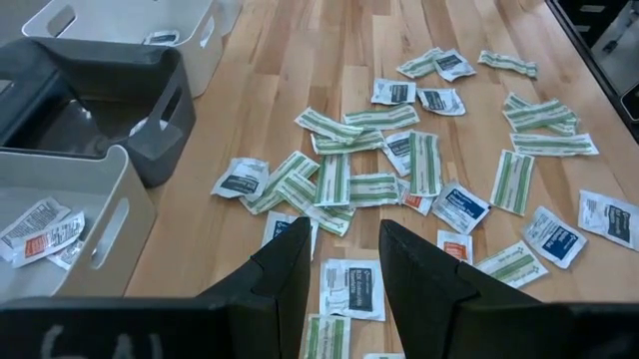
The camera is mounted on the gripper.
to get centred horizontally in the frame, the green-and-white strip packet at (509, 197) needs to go left.
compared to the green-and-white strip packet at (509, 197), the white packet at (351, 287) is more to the left in this shot.
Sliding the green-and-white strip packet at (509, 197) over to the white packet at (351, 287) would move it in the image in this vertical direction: down.
